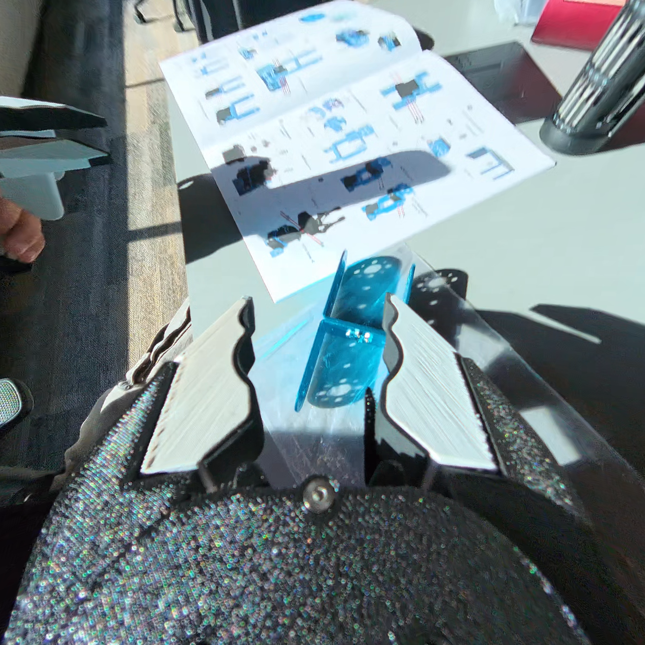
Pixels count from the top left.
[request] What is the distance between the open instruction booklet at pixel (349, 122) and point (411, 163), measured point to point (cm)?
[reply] 8.5
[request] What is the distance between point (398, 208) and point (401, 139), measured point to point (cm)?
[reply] 8.5
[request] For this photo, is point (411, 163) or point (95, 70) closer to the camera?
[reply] point (411, 163)
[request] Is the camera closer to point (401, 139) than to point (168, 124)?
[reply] Yes.
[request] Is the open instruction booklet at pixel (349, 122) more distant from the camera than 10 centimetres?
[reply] Yes.
